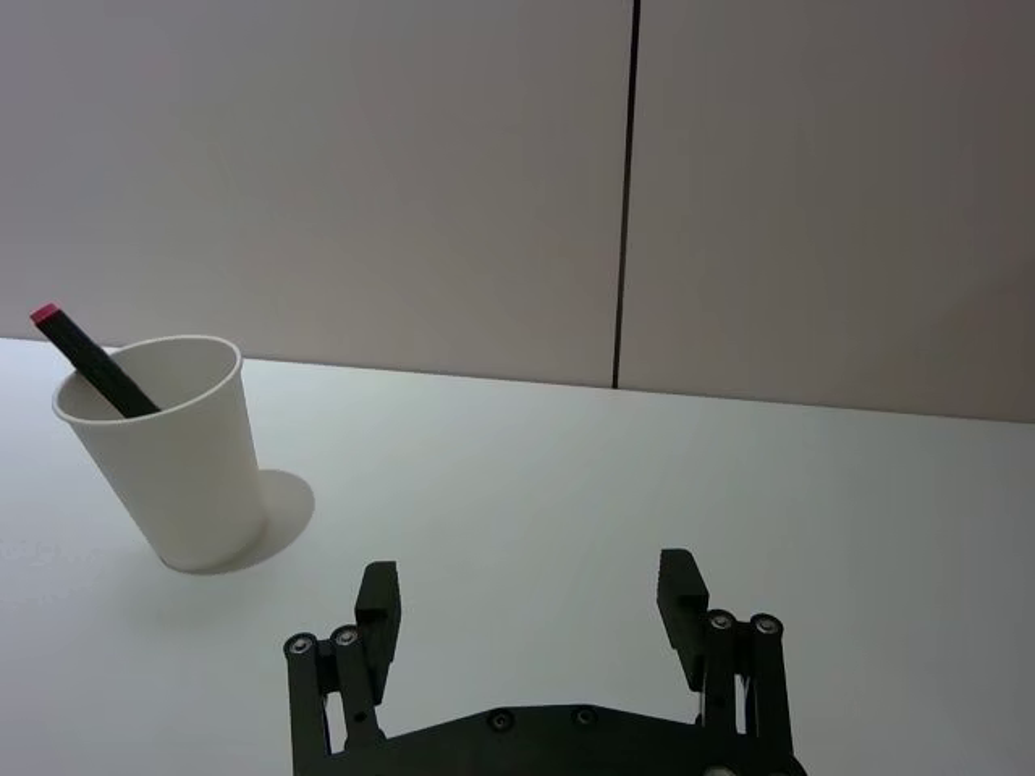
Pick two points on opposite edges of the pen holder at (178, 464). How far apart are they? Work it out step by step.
True size ≈ 13.1 cm
Edges: (122, 347), (258, 536)
Size in pixels = √((258 − 122)² + (536 − 347)²) = 233 px
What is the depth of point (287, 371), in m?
0.55
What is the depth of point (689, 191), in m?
0.42
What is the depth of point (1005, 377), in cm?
44.5
